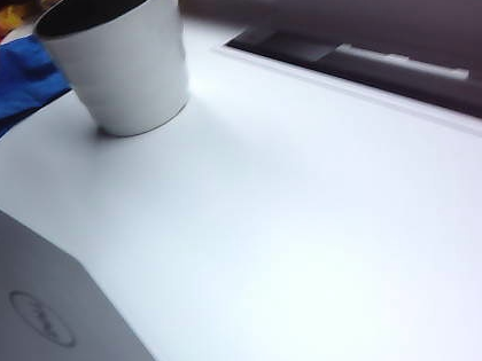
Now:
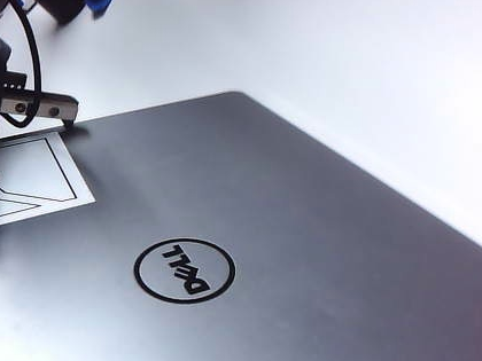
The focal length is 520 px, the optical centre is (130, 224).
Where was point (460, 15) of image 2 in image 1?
[230, 251]
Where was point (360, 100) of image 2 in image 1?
[157, 293]
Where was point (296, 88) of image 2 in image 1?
[117, 270]
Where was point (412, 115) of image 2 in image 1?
[186, 315]
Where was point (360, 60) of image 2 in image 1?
[164, 262]
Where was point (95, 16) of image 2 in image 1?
out of view
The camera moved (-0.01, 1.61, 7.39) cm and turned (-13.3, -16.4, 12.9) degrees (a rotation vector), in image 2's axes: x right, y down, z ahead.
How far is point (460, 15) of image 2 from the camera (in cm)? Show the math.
Same point in image 1: (230, 251)
Lens distortion: small
With the camera's turn undone = (230, 251) rotated by (13.3, 16.4, -12.9) degrees = (391, 81)
Disparity in x = 391 − 460 = -69 px
Pixels from centre = 391 − 130 = 261 px
Depth = (focal length × move right − pixels from centre × move ahead) ÷ disparity = (520 × (-0.01) − 261 × 7.39) ÷ (-69) = (-5.2 − 1928.79) ÷ (-69) = -1933.99 ÷ (-69) = 28.0 cm
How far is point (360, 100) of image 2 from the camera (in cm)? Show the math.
Same point in image 1: (157, 293)
Lens distortion: small
With the camera's turn undone = (157, 293) rotated by (13.3, 16.4, -12.9) degrees = (314, 147)
Disparity in y = 147 − 100 = 47 px
Pixels from centre = 147 − 224 = -77 px
Depth = (focal length × move down − pixels from centre × move ahead) ÷ disparity = (520 × 1.61 − (-77) × 7.39) ÷ 47 = (837.2 − (-569.03)) ÷ 47 = 1406.23 ÷ 47 = 29.9 cm
